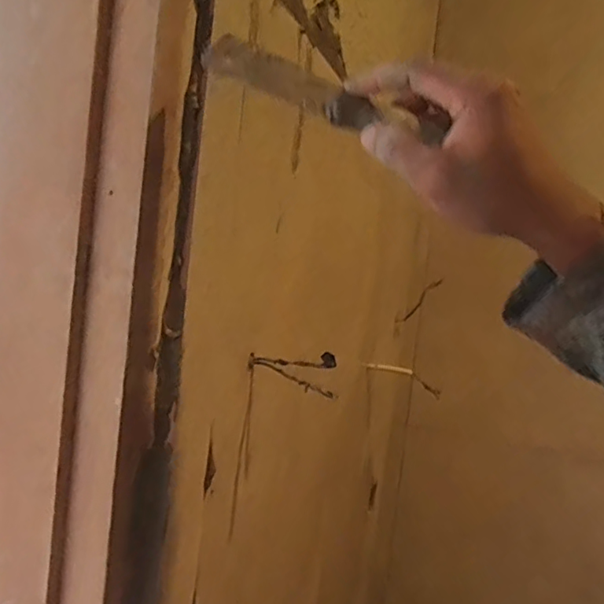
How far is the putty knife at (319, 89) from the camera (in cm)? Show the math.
Edges: (206, 48), (436, 145)
Real size across the view ≈ 15.7 cm
Apparent size = √((436 - 206)² + (145 - 48)²) = 250 px
Focal length ≈ 540 px
Depth = focal length × real size / apparent size = 540 × 15.7 / 250 = 33.9 cm
